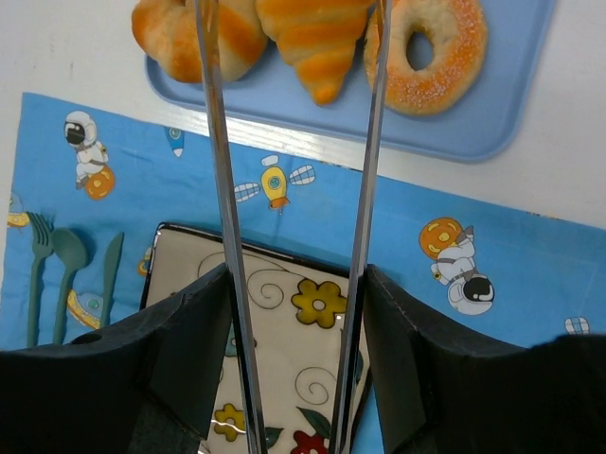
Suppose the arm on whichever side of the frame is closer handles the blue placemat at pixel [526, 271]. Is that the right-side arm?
yes
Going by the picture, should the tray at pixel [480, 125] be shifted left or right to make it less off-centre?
left
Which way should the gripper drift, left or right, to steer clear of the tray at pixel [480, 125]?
left
